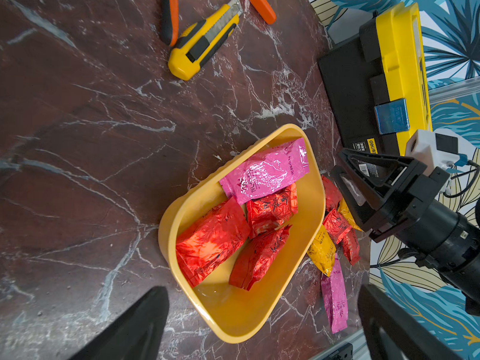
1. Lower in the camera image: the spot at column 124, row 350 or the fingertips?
the spot at column 124, row 350
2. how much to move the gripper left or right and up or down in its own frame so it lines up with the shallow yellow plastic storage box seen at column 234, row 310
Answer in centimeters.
3.3 left; 15.0 down
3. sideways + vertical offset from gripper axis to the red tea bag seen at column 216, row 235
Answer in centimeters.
5.3 left; 6.9 down
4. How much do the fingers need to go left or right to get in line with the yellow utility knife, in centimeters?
7.0 left
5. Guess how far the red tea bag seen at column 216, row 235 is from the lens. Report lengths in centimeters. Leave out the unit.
23.0
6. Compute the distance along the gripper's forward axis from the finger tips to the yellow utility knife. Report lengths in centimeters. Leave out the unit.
22.6
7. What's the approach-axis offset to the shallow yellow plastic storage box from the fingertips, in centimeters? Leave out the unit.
8.5
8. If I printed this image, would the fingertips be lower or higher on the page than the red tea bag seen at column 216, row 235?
lower
